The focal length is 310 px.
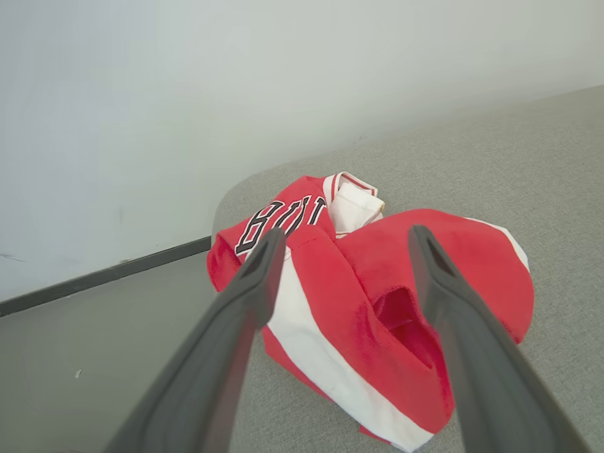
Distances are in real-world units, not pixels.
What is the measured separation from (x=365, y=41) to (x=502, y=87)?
13.23 inches

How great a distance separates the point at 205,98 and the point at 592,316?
61.6 cm

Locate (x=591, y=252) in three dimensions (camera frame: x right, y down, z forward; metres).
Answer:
(0.270, 0.025, 0.264)

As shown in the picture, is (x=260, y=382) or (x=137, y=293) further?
(x=137, y=293)

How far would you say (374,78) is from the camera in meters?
0.596

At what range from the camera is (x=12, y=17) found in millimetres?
431

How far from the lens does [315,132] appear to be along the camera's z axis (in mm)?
603

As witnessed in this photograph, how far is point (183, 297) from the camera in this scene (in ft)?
2.230

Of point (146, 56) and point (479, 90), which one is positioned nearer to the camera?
point (146, 56)

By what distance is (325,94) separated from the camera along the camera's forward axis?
594mm

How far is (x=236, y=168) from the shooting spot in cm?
62.9

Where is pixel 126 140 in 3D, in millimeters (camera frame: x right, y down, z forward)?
(-322, -158, 596)

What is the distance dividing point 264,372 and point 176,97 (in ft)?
1.663

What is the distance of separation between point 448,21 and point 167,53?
0.497 metres

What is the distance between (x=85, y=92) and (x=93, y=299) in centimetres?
43.1

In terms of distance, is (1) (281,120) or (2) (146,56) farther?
(1) (281,120)

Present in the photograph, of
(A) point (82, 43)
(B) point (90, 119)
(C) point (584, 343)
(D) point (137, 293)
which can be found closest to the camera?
(C) point (584, 343)

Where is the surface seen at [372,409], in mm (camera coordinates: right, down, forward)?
(36, 94, 157)

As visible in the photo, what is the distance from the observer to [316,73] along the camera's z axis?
577 millimetres

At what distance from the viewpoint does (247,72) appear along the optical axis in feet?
1.819

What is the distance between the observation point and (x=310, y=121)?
0.597 m

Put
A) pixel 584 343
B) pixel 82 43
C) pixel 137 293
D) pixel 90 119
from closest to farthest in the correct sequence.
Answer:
pixel 584 343 → pixel 82 43 → pixel 90 119 → pixel 137 293

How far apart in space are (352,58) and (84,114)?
47.8 centimetres
